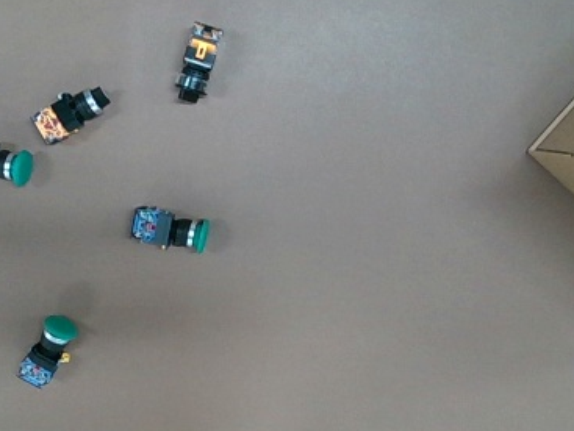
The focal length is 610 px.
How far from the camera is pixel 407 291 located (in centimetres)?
68.1

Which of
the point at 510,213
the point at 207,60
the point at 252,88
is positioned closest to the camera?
the point at 207,60

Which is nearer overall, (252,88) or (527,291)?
(252,88)

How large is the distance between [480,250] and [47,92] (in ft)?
1.620

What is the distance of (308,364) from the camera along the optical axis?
0.688m

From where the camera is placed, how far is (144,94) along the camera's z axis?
2.044 ft

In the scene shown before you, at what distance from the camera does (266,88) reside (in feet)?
2.074

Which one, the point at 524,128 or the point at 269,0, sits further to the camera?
the point at 524,128

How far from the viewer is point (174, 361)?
0.676 meters

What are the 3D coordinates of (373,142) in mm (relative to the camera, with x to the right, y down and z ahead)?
(89, -76, 651)

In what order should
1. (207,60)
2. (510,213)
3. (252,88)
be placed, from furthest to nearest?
(510,213) > (252,88) > (207,60)

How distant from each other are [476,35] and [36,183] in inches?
19.05

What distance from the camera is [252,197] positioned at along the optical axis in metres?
0.650

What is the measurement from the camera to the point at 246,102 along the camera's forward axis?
0.633m

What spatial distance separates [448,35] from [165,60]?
0.953 ft

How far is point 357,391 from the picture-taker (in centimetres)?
69.8

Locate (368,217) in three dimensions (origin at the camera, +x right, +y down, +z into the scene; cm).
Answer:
(8.6, 0.3, 66.4)

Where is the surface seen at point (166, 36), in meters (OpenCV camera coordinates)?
(-0.124, -0.183, 0.615)

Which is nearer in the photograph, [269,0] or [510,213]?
[269,0]

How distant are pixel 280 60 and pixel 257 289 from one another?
247 millimetres

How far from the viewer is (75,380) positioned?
671mm

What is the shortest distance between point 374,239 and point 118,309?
29.4cm

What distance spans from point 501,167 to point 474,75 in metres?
0.102
